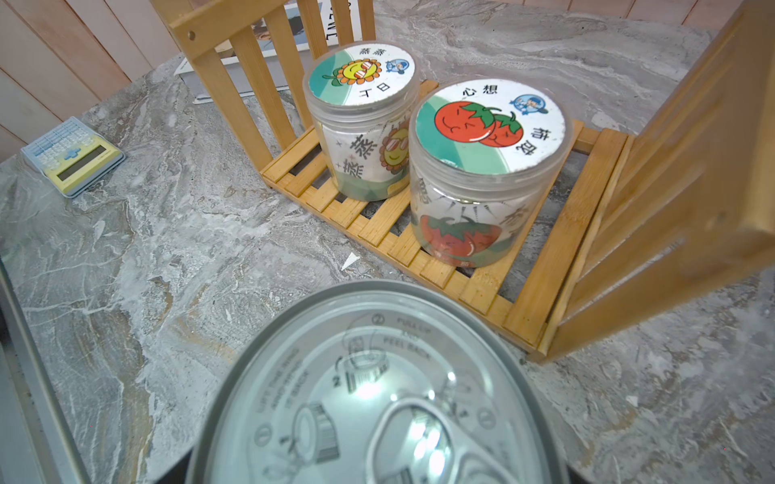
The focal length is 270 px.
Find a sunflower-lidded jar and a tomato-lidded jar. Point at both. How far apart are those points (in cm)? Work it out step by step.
Sunflower-lidded jar: at (361, 83), depth ~ 18.2 cm
Tomato-lidded jar: at (491, 132), depth ~ 14.3 cm
Offset across the image ~ 8.3 cm
Depth offset = 18.2 - 14.3 = 3.9 cm
Straight-line distance = sqrt(offset across the image**2 + depth offset**2) = sqrt(8.3**2 + 3.9**2) = 9.2 cm
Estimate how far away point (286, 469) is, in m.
0.065
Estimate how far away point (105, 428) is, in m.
0.201
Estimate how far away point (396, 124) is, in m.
0.190
